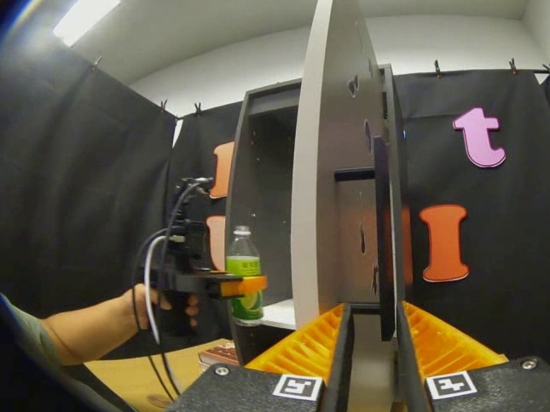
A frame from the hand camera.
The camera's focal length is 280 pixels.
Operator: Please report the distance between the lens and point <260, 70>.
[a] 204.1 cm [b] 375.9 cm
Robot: a
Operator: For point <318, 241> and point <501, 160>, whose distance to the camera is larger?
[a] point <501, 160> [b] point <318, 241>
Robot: a
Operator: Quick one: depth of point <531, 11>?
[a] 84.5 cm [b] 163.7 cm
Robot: a
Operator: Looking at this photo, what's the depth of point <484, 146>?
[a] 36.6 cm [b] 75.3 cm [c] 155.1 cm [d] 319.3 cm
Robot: b
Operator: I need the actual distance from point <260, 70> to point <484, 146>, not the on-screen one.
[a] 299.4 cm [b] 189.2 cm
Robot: b
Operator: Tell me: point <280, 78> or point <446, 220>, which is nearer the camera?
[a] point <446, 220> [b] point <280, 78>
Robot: a
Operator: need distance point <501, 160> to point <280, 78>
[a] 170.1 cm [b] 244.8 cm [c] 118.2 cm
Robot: a
